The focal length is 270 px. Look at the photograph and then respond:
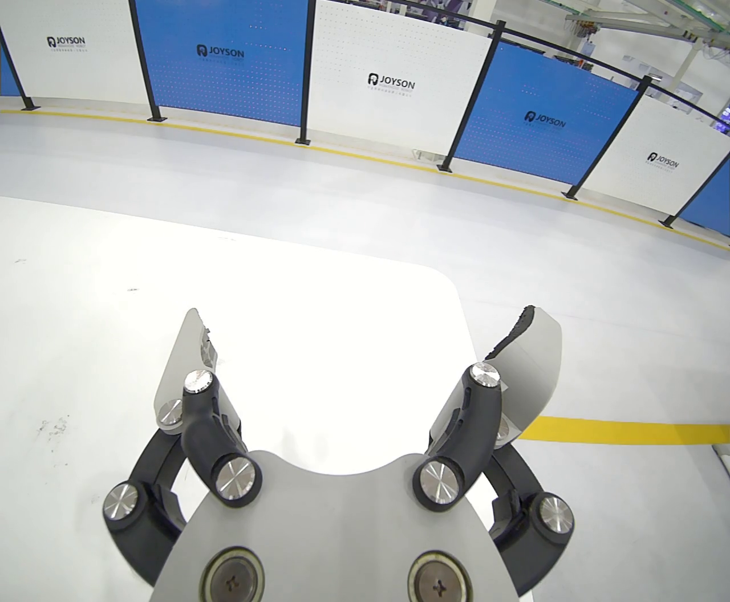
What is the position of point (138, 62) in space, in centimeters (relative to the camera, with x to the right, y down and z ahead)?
(-173.8, -203.5, 222.6)

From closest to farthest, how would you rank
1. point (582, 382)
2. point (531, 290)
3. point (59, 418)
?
1. point (59, 418)
2. point (582, 382)
3. point (531, 290)

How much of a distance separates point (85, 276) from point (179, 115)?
2.980 metres

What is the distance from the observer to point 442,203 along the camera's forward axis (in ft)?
7.033

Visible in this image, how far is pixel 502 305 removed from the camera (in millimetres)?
1440

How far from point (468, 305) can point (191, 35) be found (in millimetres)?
2905

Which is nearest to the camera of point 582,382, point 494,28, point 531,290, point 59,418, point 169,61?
point 59,418

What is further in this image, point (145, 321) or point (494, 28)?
point (494, 28)

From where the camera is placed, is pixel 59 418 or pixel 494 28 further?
pixel 494 28

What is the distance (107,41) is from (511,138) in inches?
144.54

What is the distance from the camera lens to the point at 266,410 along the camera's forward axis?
0.856 ft

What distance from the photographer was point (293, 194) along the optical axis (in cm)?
189.9

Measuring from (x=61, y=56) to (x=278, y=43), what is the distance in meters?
1.993

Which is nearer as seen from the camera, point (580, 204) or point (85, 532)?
point (85, 532)

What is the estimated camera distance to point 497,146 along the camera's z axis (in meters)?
2.519

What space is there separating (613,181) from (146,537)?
13.597 ft

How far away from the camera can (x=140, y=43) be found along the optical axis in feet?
6.949

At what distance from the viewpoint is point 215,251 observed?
0.403 meters

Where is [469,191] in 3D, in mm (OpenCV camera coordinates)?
(1149, -953, 2394)

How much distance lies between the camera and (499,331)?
1.314 meters

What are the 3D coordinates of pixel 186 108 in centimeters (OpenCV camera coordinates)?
(-141.1, -173.2, 244.0)

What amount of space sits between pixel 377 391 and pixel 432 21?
2869mm

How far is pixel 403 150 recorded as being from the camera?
103.18 inches
